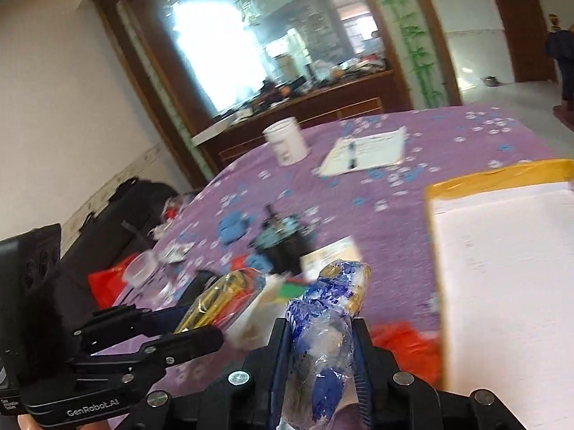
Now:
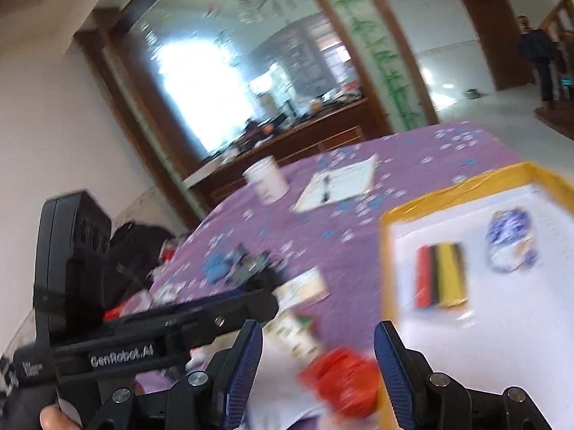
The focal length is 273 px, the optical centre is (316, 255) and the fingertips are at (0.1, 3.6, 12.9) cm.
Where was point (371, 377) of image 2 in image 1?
[434, 360]
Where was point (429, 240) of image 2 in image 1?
[470, 220]
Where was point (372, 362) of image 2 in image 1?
[435, 343]
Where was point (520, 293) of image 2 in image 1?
[559, 287]
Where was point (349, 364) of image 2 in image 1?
[411, 343]
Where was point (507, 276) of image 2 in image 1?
[548, 267]
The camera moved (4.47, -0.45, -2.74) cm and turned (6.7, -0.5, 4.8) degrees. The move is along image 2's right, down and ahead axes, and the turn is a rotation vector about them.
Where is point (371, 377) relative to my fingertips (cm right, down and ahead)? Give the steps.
Match in image 1: (434, 360)
Lens distortion: too large to triangulate
Estimated depth ~ 17.1 cm
Right of the camera ~ 3.8 cm
Down from the camera ~ 8.4 cm
Offset = (right, down, depth) - fingertips = (3.8, 8.4, 17.1) - (0.1, 3.6, 12.9) = (3.7, 4.8, 4.2) cm
Would closing now pinch that exact spot? no
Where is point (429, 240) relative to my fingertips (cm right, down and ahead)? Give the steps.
Match in image 1: (470, 220)
Lens distortion: too large to triangulate
Estimated depth ~ 31.7 cm
Right of the camera ~ 14.0 cm
Down from the camera ~ -1.8 cm
Offset = (right, down, depth) - fingertips = (14.0, -1.8, 31.7) - (0.1, 3.6, 12.9) = (13.9, -5.4, 18.8) cm
Would closing now pinch that exact spot? no
